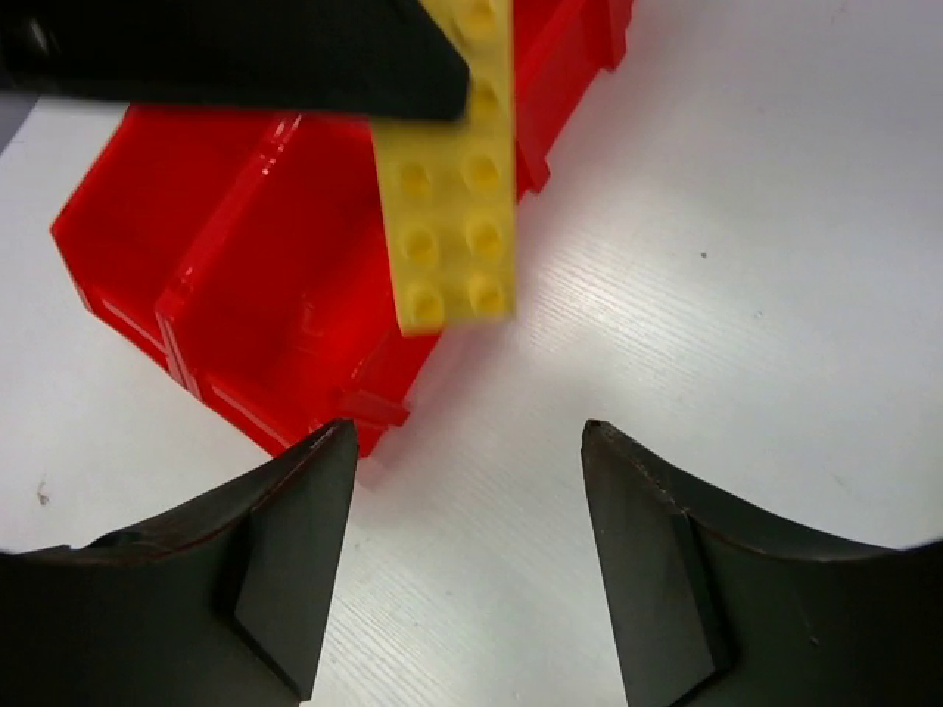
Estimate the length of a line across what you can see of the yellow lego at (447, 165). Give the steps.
Real size ≈ 3.1 cm
Endpoints: (378, 167), (515, 165)
Apparent size = sqrt((515 - 378)^2 + (167 - 165)^2) = 137 px
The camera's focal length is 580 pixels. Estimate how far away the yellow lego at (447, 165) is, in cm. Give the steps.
Distance = focal length * real size / apparent size = 580 * 3.1 / 137 = 13.1 cm
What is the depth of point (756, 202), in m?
0.301
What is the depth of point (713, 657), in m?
0.067
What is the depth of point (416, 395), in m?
0.332
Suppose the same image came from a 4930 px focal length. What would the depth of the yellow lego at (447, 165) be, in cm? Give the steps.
Distance = focal length * real size / apparent size = 4930 * 3.1 / 137 = 111.6 cm
